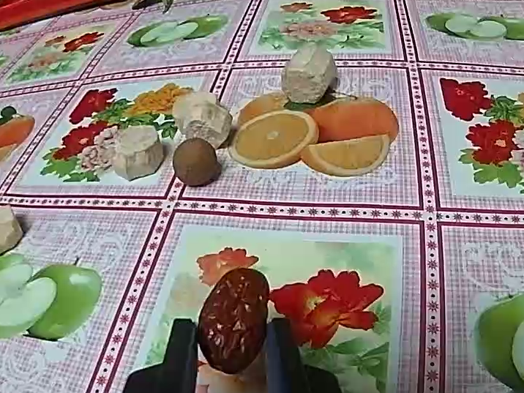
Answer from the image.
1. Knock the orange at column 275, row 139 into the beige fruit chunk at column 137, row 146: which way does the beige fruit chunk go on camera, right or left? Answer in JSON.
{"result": "left"}
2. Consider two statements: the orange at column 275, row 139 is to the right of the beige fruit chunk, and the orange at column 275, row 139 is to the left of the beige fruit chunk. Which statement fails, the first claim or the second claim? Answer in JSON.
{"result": "the second claim"}
